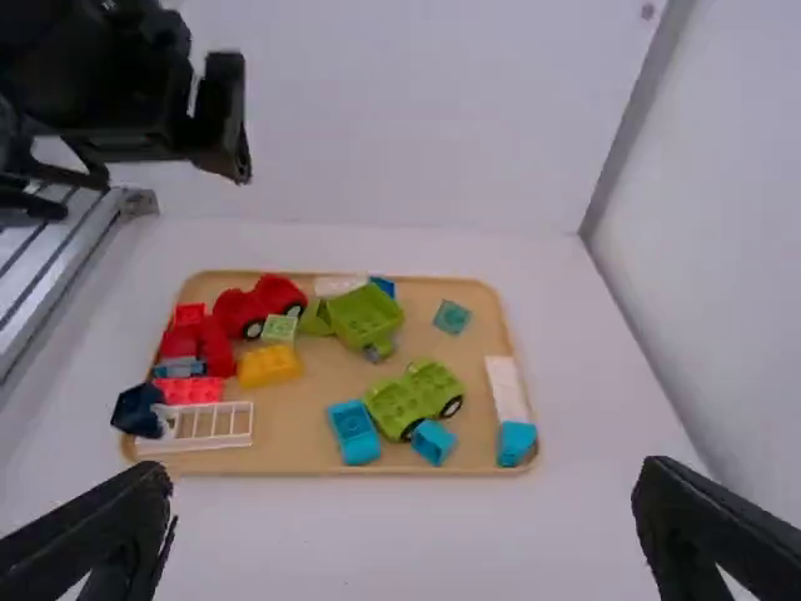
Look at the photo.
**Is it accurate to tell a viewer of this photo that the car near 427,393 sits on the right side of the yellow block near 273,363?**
yes

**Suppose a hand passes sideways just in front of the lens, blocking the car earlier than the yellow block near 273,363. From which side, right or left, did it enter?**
right

